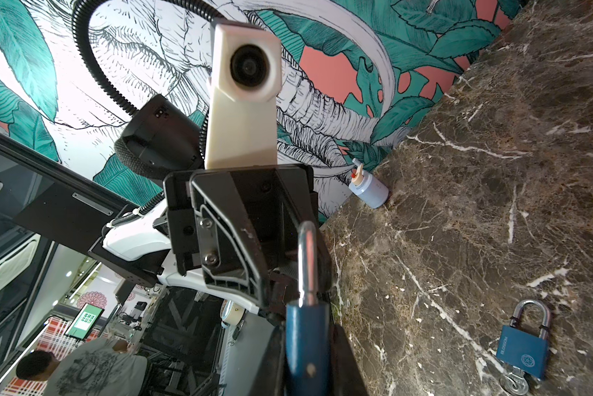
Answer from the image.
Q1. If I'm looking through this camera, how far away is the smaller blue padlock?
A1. Close to 24.7 cm.

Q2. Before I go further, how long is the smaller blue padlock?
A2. around 7.1 cm

